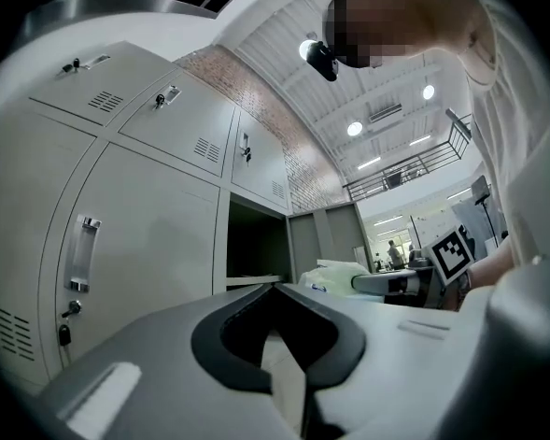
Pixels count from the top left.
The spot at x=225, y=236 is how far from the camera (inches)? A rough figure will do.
Around 12 inches.
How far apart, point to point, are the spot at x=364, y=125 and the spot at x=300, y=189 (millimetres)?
The distance is about 4704 millimetres.
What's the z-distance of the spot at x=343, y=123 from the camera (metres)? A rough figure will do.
About 4.03 metres from the camera.
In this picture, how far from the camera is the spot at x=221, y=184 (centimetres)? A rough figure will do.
Looks like 34 centimetres.
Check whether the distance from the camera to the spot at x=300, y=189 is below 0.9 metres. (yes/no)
no
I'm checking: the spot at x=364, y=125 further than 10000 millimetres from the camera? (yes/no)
no
